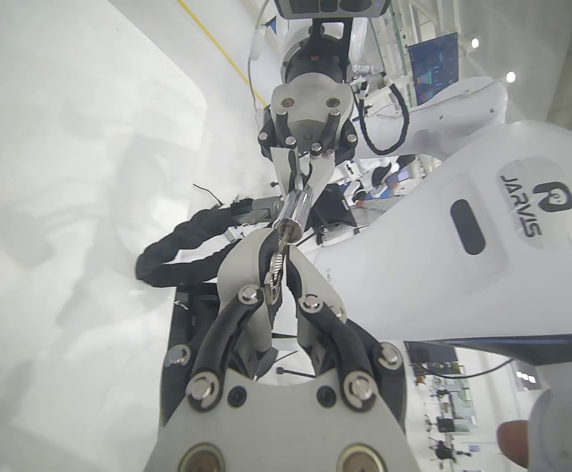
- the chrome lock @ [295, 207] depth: 0.141 metres
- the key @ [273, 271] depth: 0.112 metres
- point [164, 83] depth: 0.437 metres
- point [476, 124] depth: 0.316 metres
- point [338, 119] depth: 0.168 metres
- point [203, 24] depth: 1.997 metres
